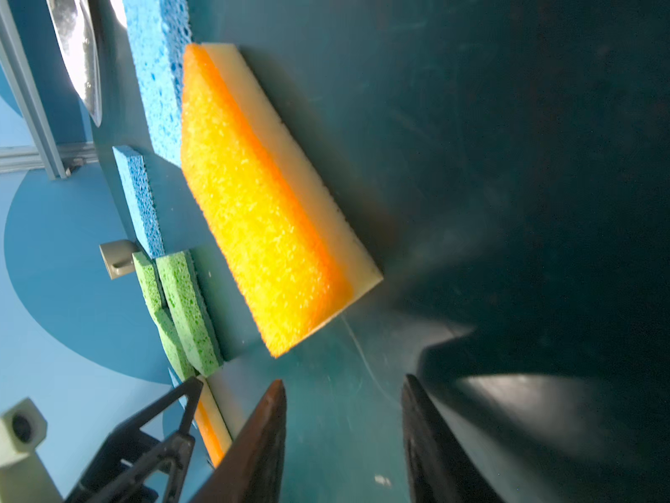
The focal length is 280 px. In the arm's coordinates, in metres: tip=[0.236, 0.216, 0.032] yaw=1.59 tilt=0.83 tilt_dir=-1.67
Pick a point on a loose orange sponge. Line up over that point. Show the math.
Loose orange sponge: at (265, 208)
Going straight down, the gripper lands at: (379, 352)
Offset right in the image ~ -0.037 m
Offset up in the image ~ 0.052 m
Image right, in the arm's axes = (cos(yaw), sin(yaw)) = (cos(1.59), sin(1.59)) = (-0.019, 1.000)
Image up, in the arm's axes = (-sin(yaw), cos(yaw)) = (-1.000, -0.019)
Move = offset right * image right + offset up * image up = -0.037 * (-0.019, 1.000) + 0.052 * (-1.000, -0.019) = (-0.051, -0.038) m
Goal = tip + move = (0.236, 0.216) + (-0.051, -0.038) = (0.185, 0.178) m
Distance to move = sqrt((-0.051)**2 + (-0.038)**2) = 0.064 m
Lined up to begin with (within 0.02 m)? 0.064 >= 0.02, so no
